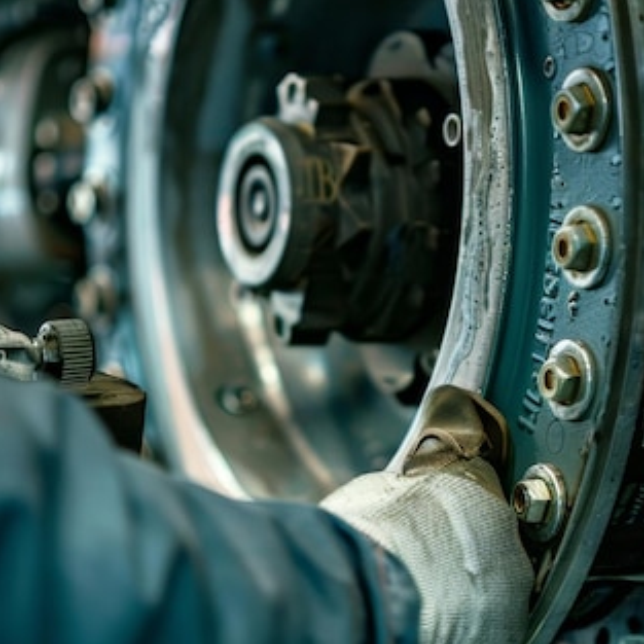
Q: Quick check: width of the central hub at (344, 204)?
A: approx. 0.6 ft
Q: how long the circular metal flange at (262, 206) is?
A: approx. 0.3 ft
